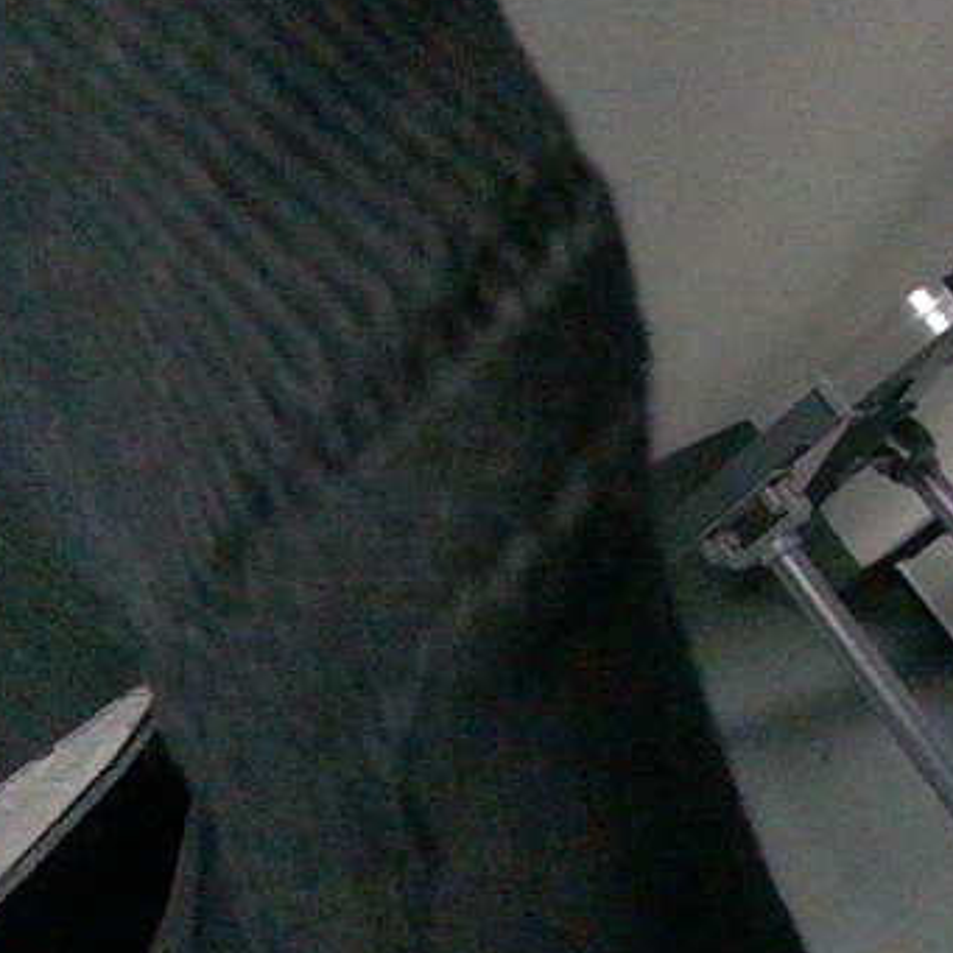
Prompt: To get my fingers lined up with the black T-shirt at pixel (322,524), which way and how far do I move sideways?
Response: Left 0.9 in.

Prompt: From the camera, how far is the black T-shirt at pixel (322,524)?
Response: 2.4 in.

